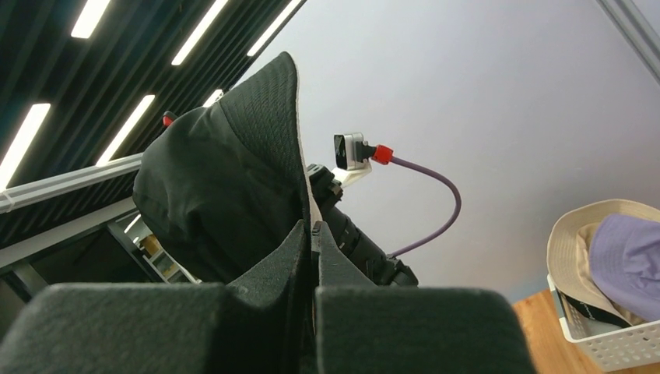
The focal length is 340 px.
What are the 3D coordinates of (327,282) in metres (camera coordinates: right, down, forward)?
(0.000, 0.023, 0.080)

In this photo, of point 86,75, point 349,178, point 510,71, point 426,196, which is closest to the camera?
point 349,178

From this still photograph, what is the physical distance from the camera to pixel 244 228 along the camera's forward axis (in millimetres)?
211

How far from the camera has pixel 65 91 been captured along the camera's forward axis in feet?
7.122

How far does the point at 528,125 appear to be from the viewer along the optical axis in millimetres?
763

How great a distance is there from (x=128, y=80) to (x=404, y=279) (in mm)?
2769

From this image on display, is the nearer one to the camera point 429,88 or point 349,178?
point 349,178

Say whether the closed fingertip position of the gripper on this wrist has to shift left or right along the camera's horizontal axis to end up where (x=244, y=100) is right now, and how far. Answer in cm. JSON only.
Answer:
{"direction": "left", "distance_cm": 4.1}

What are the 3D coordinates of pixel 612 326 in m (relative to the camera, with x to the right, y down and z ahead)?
(0.525, 0.261, 0.610)

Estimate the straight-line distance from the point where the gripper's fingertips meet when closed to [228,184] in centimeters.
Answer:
8.1

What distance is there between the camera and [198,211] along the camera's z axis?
20.6cm

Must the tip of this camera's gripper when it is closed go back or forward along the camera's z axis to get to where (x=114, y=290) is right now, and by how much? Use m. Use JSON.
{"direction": "back", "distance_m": 0.115}

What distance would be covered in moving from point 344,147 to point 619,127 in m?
0.702

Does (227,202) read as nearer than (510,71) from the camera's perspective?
Yes

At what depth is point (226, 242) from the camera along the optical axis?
0.693 ft

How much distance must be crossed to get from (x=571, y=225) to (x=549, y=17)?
1.449 ft

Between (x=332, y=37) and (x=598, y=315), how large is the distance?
820mm

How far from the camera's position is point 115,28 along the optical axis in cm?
201.4

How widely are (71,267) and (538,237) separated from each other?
4.989m

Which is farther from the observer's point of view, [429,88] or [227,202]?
[429,88]

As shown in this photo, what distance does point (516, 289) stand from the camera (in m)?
0.886

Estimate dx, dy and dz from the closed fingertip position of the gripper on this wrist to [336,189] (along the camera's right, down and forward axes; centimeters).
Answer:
(1.6, -1.5, 20.1)

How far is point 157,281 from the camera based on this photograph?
4.259 metres

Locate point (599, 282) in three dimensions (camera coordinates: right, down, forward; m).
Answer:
(0.541, 0.193, 0.657)

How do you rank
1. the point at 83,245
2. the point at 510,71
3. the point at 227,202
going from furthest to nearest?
the point at 83,245, the point at 510,71, the point at 227,202

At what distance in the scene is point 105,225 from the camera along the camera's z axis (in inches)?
162.56

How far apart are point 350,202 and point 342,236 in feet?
1.918
